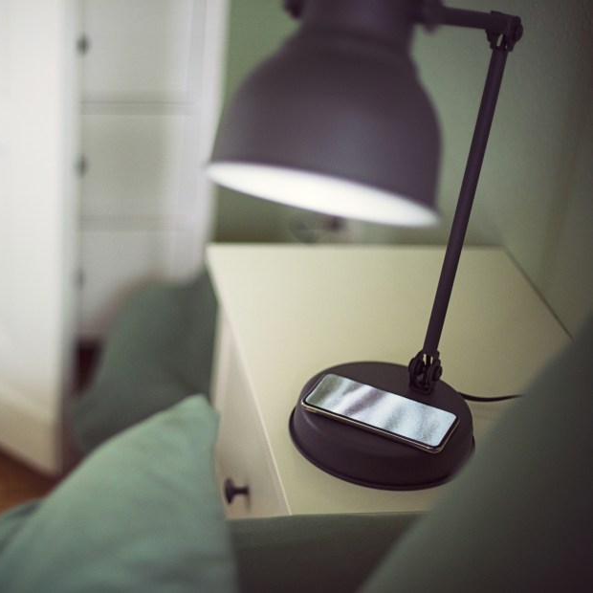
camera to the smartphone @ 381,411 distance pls 1.26 metres
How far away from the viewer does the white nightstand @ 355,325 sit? 1.48 metres
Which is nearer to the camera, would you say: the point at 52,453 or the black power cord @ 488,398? The black power cord @ 488,398
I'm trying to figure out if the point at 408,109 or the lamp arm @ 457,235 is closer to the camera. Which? The point at 408,109
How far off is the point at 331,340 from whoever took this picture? 1.46 metres
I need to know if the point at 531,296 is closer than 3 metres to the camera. Yep
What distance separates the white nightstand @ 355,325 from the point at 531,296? 0.21 metres
